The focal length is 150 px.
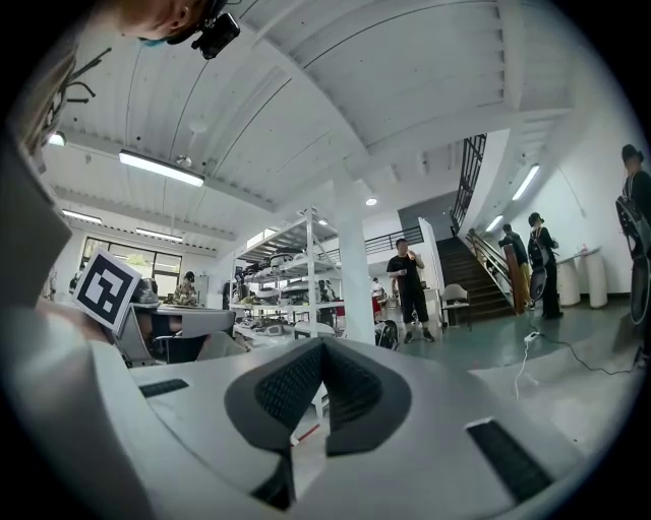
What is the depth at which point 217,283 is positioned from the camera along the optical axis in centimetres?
419.1

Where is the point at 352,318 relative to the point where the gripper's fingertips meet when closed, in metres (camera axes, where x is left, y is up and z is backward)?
(-0.265, -0.501, -1.259)

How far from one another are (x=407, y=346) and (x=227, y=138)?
10.491ft

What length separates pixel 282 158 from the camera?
5.366ft

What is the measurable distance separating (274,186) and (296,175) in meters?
0.407

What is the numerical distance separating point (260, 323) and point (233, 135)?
86.80 inches

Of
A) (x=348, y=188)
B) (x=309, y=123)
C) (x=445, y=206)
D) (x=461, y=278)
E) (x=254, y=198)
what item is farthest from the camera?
(x=445, y=206)

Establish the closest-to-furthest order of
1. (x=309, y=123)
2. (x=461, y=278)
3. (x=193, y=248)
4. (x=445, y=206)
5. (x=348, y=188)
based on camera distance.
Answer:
(x=309, y=123)
(x=348, y=188)
(x=461, y=278)
(x=193, y=248)
(x=445, y=206)

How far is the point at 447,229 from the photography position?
462.6 cm

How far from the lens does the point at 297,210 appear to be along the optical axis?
2.402 meters

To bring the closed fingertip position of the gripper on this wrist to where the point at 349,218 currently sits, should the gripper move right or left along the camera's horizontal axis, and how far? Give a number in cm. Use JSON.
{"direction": "right", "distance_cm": 26.3}

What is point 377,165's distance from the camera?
5.111 ft

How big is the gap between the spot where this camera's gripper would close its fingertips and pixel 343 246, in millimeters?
1465

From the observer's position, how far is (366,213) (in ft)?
21.356

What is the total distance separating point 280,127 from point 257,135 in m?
0.259

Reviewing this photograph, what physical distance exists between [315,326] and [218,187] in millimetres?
2175

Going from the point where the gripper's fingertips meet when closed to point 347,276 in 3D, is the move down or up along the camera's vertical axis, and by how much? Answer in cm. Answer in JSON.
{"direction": "down", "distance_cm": 11.8}

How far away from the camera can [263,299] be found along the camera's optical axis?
5.690 feet

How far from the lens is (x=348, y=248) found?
4.948ft

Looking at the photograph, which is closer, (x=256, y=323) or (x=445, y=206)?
(x=256, y=323)

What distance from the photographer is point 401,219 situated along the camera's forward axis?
5681 mm

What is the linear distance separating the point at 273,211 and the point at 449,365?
2974 mm

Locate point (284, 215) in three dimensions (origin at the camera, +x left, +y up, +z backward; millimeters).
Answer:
(683, 734, -2492)

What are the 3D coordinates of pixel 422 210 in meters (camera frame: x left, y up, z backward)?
(-3.789, 1.881, -5.217)

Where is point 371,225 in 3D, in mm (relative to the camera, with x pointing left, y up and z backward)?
(-2023, 1433, -6367)

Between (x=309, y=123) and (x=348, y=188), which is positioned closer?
(x=309, y=123)
